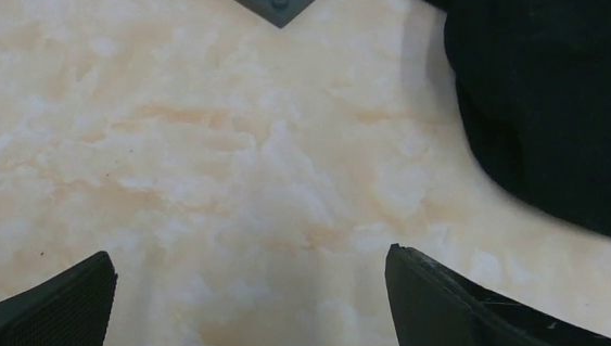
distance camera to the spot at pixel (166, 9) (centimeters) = 28.2
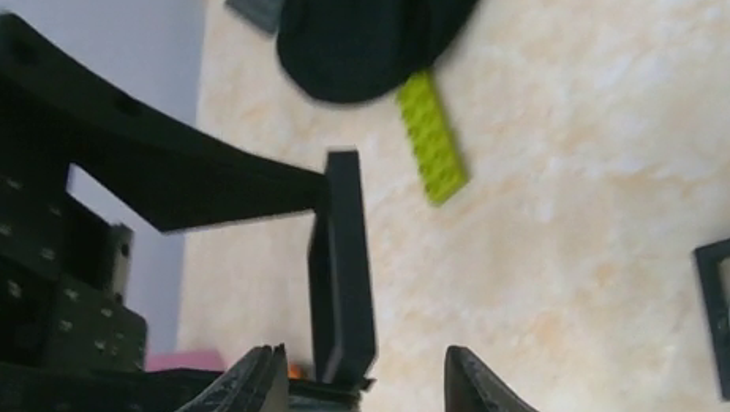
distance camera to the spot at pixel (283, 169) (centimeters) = 23.0
